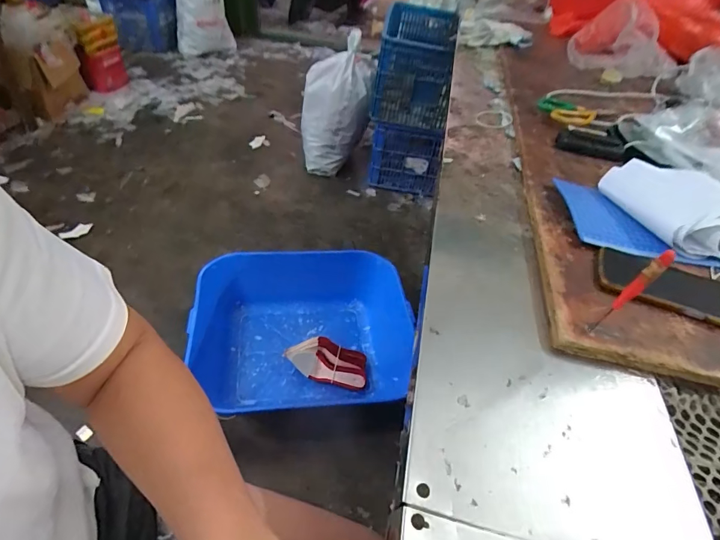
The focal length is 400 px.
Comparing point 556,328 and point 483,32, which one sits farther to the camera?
point 483,32

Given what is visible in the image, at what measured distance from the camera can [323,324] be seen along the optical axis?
4.302 feet

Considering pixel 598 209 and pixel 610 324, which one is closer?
pixel 610 324

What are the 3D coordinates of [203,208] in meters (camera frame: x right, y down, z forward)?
(-0.665, -0.260, 1.665)

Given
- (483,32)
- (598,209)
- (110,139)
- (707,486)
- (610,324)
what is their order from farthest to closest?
(110,139) → (483,32) → (598,209) → (610,324) → (707,486)

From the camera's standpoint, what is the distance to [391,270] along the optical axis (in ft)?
4.12

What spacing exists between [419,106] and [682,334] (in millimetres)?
1380

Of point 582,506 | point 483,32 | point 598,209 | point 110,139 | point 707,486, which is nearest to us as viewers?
point 582,506

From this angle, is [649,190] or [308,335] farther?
[308,335]

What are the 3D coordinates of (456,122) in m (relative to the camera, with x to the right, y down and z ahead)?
(0.185, -0.287, 0.797)

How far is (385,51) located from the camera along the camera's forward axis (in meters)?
1.42

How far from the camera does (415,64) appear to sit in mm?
1501

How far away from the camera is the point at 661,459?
0.37m

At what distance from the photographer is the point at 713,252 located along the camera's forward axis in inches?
20.87

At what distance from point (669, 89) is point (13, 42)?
2.38m

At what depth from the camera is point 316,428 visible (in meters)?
0.98

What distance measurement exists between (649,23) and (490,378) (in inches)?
38.76

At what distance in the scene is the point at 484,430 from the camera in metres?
0.36

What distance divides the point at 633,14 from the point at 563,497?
106.8 cm

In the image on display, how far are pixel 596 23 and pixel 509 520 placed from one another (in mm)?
1246

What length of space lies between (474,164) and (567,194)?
0.16m

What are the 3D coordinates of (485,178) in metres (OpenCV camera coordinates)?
(0.200, -0.146, 0.660)

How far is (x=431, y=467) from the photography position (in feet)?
1.09
